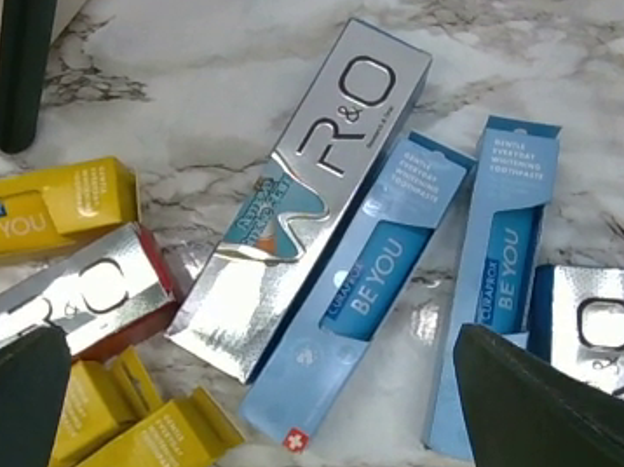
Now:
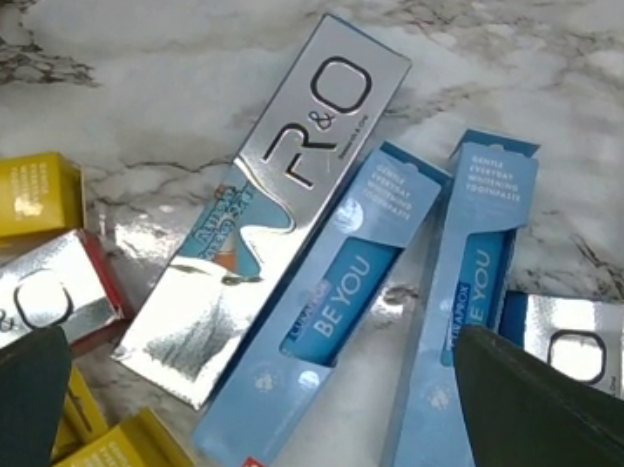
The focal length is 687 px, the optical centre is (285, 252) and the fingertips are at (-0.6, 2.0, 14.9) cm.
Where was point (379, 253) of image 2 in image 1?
[410, 235]
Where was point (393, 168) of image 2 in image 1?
[419, 155]
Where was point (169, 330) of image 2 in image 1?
[216, 310]
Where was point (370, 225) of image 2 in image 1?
[399, 208]
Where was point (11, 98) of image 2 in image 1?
[75, 115]
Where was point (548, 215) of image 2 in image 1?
[576, 195]
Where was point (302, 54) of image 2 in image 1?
[330, 56]
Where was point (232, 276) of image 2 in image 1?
[272, 258]
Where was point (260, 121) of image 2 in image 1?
[294, 118]
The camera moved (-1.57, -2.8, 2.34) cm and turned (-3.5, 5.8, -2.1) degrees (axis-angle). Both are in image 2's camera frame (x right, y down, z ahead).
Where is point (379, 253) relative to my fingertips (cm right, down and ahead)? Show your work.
In image 1: (410, 235)
Lens distortion: small
Corrected for the turn = (410, 235) rotated by (3.5, -5.8, 2.1) degrees = (341, 197)
Disparity in y = 197 − 253 = -56 px
Pixels from centre = 197 − 252 = -55 px
Depth = (focal length × move down − pixels from centre × move ahead) ÷ disparity = (687 × (-2.8) − (-55) × 2.34) ÷ (-56) = (-1923.6 − (-128.7)) ÷ (-56) = -1794.9 ÷ (-56) = 32.1 cm
Right of the camera = (x − centre x) × depth ÷ focal length = (379 − 285) × 32.1 ÷ 687 = 4.4 cm
Down from the camera = (y − centre y) × depth ÷ focal length = (253 − 252) × 32.1 ÷ 687 = 0.0 cm
From the fingertips = (right, down, depth) − fingertips = (4.4, 0.0, 32.1) − (-0.6, 2.0, 14.9) = (5.0, -2.0, 17.2) cm
If I closed now, would that point be between the fingertips? no
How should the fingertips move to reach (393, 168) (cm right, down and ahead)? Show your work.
In image 1: (419, 155)
Lens distortion: small
Corrected for the turn = (419, 155) rotated by (3.5, -5.8, 2.1) degrees = (353, 117)
Disparity in y = 117 − 168 = -51 px
Pixels from centre = 117 − 252 = -135 px
Depth = (focal length × move down − pixels from centre × move ahead) ÷ disparity = (687 × (-2.8) − (-135) × 2.34) ÷ (-51) = (-1923.6 − (-315.9)) ÷ (-51) = -1607.7 ÷ (-51) = 31.5 cm
Right of the camera = (x − centre x) × depth ÷ focal length = (393 − 285) × 31.5 ÷ 687 = 5.0 cm
Down from the camera = (y − centre y) × depth ÷ focal length = (168 − 252) × 31.5 ÷ 687 = -3.9 cm
From the fingertips = (right, down, depth) − fingertips = (5.0, -3.9, 31.5) − (-0.6, 2.0, 14.9) = (5.6, -5.9, 16.6) cm
If I closed now, would that point be between the fingertips? no
